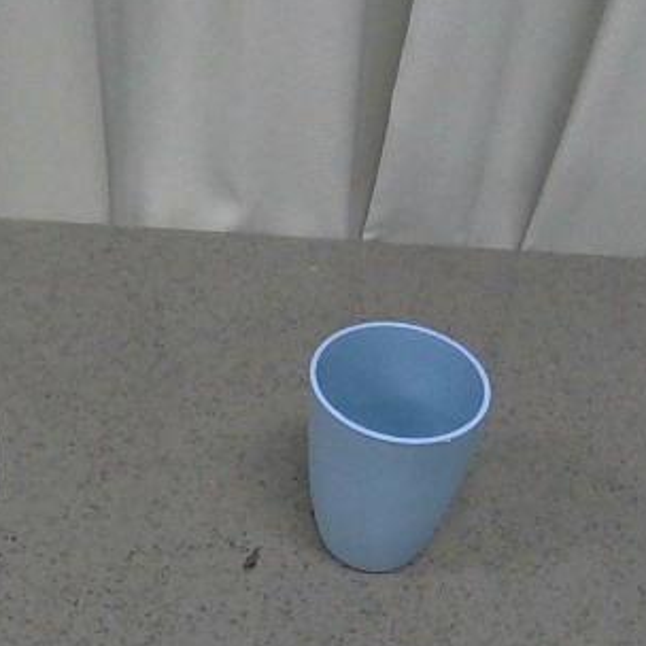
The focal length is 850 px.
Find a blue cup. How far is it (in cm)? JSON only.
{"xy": [392, 443], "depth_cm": 34.3}
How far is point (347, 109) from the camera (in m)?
0.625
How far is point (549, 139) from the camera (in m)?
0.643
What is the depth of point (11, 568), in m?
0.404
